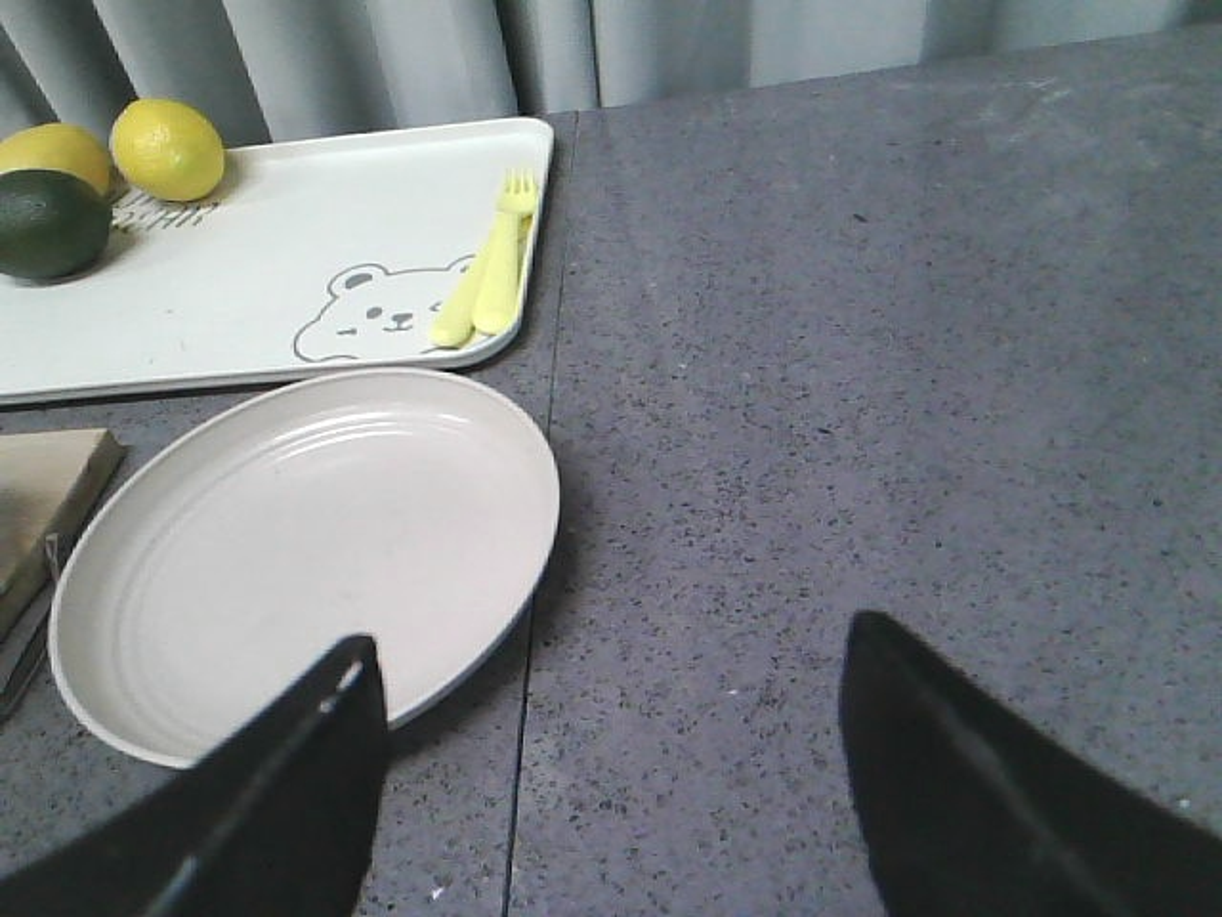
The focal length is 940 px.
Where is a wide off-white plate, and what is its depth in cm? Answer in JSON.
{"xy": [363, 501], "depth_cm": 41.3}
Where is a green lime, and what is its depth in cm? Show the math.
Position in the image: (52, 218)
Opposite edges: (55, 170), (55, 277)
Size in pixels = 277 - 170 = 107 px
Actual size: about 6.4 cm
Depth = focal length * actual size / size in pixels = 940 * 6.4 / 107 = 56.2 cm
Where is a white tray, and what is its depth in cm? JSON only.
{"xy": [329, 243], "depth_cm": 58.7}
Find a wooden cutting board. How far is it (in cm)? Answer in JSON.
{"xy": [58, 472], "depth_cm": 43.9}
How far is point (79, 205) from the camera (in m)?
0.57
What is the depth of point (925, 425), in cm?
40.2
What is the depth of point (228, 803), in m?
0.08
